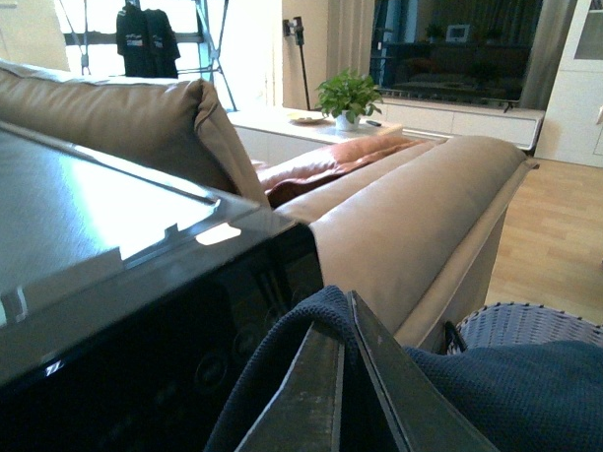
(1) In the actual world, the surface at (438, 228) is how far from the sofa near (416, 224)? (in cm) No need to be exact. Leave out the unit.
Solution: 6
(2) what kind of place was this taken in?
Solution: it looks like a living room with a light wood floor.
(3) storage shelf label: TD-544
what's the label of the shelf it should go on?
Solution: TD-544
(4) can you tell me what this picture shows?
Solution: a tan sofa in a bright living room with a green potted plant on a white cabinet, a dark screen at the back, and part of a gripper with dark blue fabric up close.
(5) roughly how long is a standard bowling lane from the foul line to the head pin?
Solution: it's about 60 feet, or a bit over 18 meters.
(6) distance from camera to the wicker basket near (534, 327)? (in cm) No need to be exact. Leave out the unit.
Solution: 90
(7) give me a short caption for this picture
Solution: tan sofa in a living room
